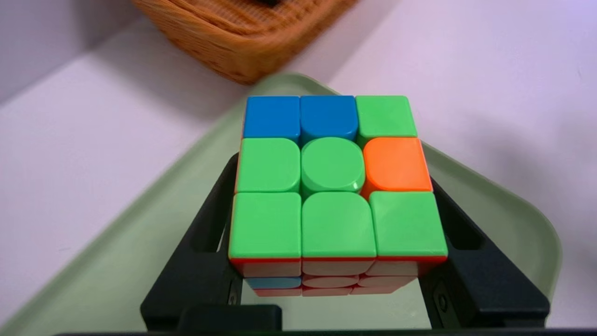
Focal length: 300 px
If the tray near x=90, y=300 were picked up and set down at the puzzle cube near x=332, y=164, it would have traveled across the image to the right.
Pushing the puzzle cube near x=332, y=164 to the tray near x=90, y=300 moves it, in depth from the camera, farther
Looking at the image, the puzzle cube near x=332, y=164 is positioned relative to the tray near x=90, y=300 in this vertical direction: up.
